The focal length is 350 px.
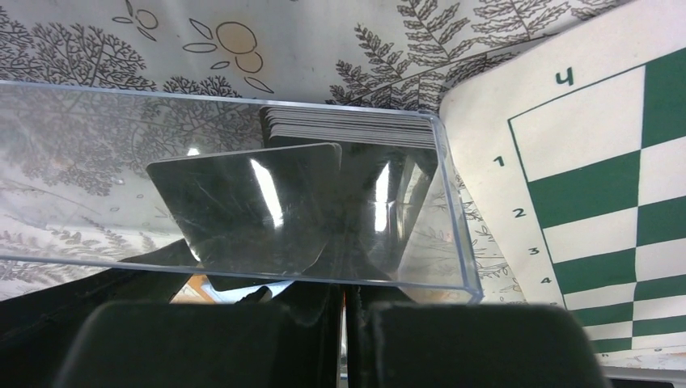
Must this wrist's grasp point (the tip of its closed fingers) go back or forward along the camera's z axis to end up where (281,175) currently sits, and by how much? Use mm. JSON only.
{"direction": "back", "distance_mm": 38}

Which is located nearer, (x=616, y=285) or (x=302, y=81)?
(x=302, y=81)

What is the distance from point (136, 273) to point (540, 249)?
177mm

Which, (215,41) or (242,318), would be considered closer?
(242,318)

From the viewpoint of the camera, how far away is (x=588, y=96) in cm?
10.5

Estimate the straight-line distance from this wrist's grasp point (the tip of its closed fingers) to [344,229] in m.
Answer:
0.045

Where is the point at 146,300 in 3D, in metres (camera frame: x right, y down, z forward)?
(-0.067, 0.034, 0.116)

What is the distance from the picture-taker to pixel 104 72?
0.110m

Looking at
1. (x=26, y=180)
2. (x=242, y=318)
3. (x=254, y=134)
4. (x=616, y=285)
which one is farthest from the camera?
(x=616, y=285)

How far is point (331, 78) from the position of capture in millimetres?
107

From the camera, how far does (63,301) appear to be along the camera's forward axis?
0.312ft

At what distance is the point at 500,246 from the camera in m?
0.176

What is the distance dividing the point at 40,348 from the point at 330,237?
0.080m

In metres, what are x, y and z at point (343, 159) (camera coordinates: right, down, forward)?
(-0.001, -0.012, 0.110)

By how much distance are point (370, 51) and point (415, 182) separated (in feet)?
0.133

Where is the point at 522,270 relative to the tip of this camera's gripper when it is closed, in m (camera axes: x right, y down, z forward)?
(0.098, 0.022, 0.043)

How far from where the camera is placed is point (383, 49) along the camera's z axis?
9.9cm

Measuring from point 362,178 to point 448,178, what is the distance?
0.087 feet

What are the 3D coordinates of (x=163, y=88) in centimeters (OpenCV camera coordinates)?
(-5.9, -3.6, 11.3)

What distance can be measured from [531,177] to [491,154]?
0.022 metres

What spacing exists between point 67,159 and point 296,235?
0.108 metres

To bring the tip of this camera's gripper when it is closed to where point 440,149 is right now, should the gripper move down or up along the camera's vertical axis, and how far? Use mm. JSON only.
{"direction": "up", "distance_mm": 34}

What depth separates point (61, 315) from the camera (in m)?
0.092

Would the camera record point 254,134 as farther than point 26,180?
No

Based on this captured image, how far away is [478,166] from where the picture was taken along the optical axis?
0.132 meters

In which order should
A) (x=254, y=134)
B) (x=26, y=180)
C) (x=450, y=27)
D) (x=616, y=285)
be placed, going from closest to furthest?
(x=450, y=27) < (x=254, y=134) < (x=26, y=180) < (x=616, y=285)

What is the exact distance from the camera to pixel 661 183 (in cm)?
13.3
